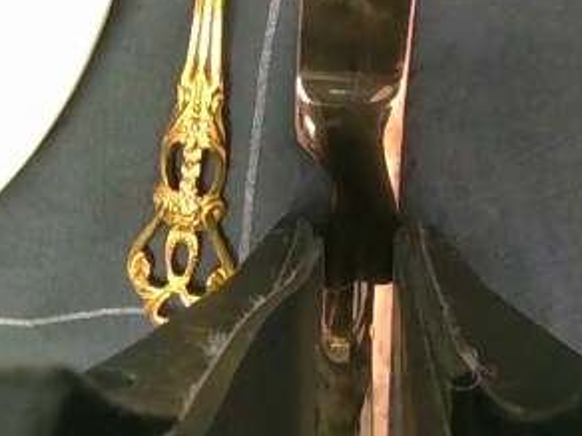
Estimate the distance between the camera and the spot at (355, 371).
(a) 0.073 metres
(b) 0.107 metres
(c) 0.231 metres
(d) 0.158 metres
(d)

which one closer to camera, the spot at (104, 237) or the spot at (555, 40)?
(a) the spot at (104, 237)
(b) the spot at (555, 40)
(b)

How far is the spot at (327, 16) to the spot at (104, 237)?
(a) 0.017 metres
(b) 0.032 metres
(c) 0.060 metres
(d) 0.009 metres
(c)

